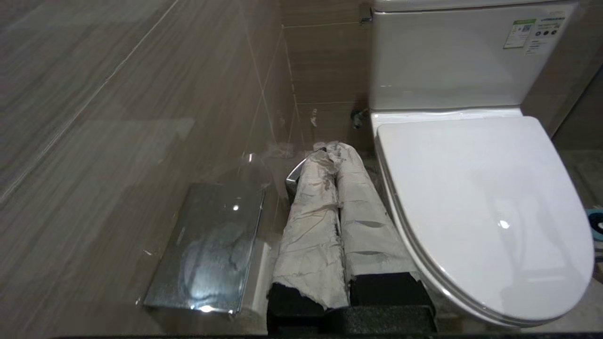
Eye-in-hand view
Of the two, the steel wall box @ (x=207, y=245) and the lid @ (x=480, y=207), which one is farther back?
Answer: lid
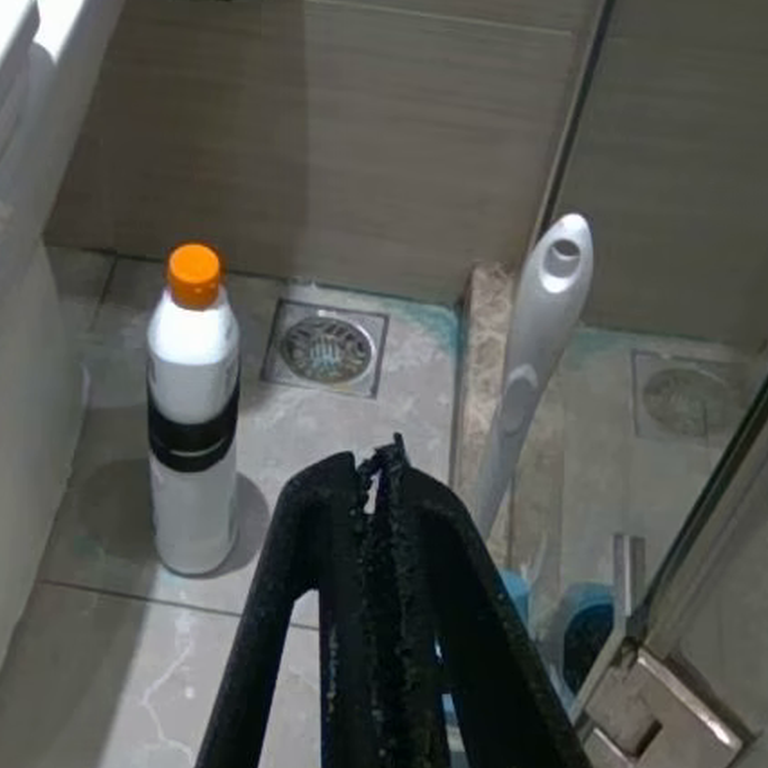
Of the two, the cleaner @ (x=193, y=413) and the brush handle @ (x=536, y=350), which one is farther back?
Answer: cleaner
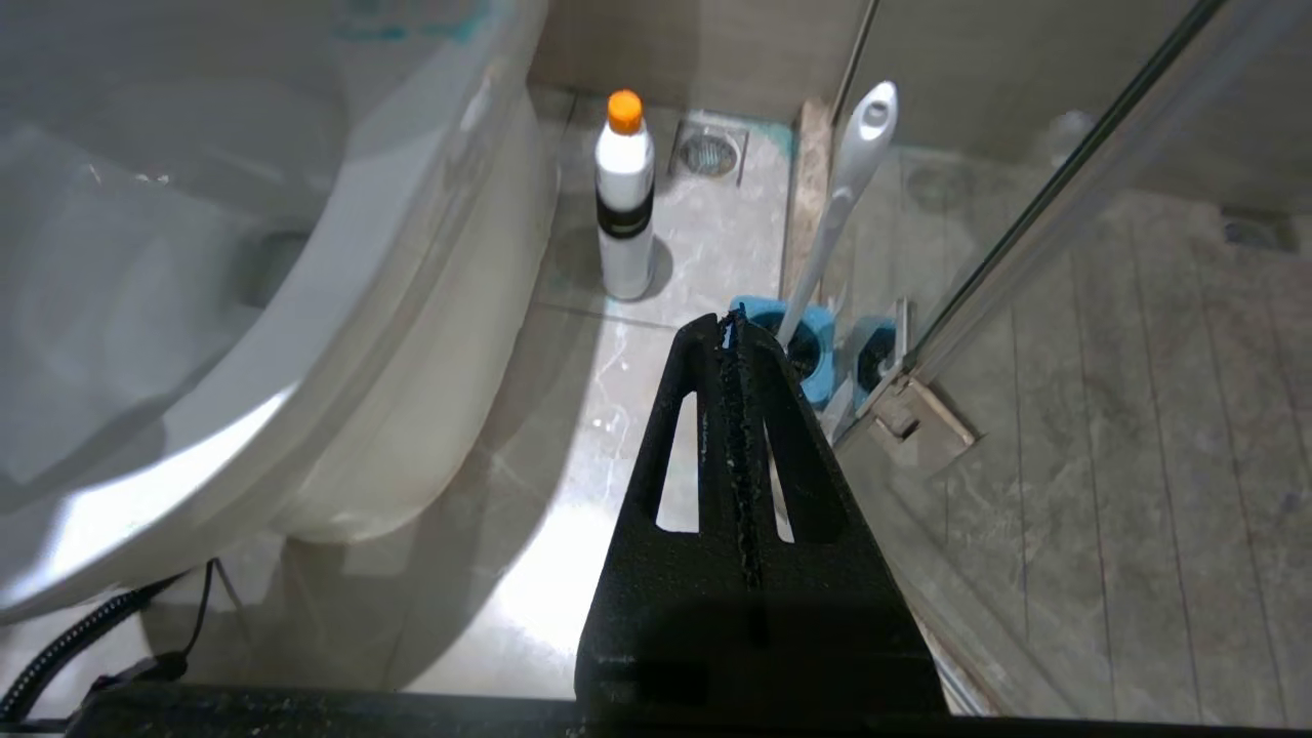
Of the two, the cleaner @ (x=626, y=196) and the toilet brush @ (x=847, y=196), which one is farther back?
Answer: cleaner
